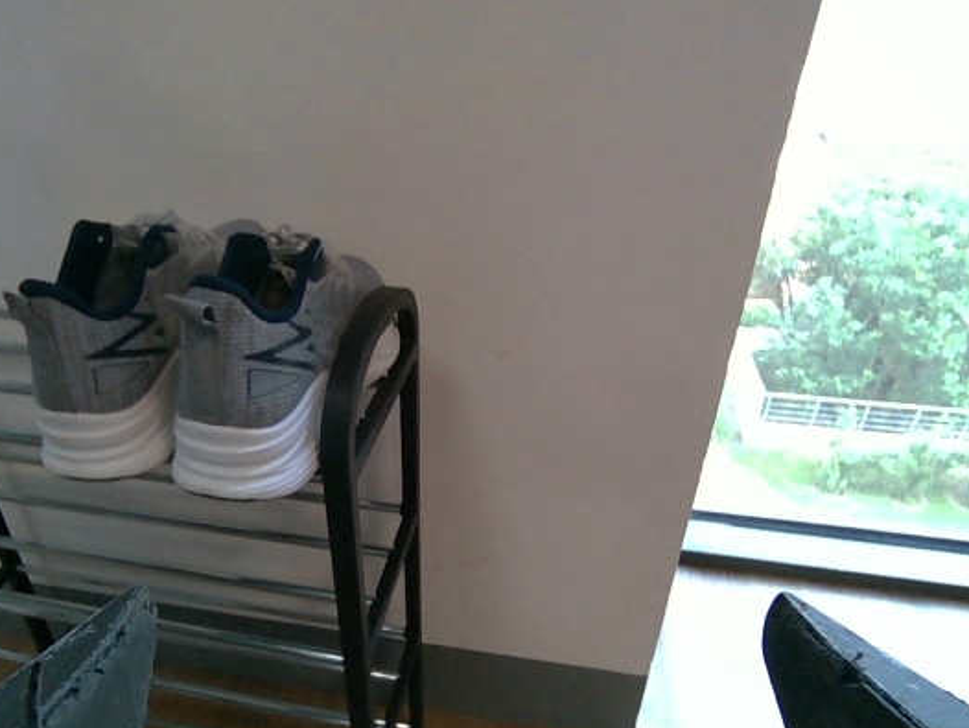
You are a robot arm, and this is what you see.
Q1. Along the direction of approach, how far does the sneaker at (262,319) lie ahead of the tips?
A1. 28.0 cm

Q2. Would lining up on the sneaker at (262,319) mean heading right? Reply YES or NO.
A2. NO

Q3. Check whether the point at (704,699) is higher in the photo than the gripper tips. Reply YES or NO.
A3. NO

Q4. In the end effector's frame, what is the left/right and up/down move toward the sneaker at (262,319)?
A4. left 7.9 cm and down 6.1 cm

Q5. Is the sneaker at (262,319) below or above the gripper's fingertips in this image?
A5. above

